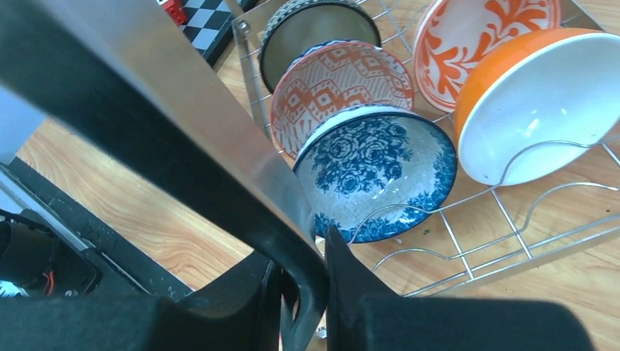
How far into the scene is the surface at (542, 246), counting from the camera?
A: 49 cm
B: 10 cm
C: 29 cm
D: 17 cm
C
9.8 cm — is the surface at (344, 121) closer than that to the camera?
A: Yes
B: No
B
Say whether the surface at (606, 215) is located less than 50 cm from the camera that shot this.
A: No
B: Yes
B
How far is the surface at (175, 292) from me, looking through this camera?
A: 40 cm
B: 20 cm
A
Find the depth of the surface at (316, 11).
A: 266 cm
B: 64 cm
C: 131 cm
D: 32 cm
D
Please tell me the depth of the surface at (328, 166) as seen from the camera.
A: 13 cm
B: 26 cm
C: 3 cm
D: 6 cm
B
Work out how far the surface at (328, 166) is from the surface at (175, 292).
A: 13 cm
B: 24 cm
B
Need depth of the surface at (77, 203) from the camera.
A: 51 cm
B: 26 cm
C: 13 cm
A
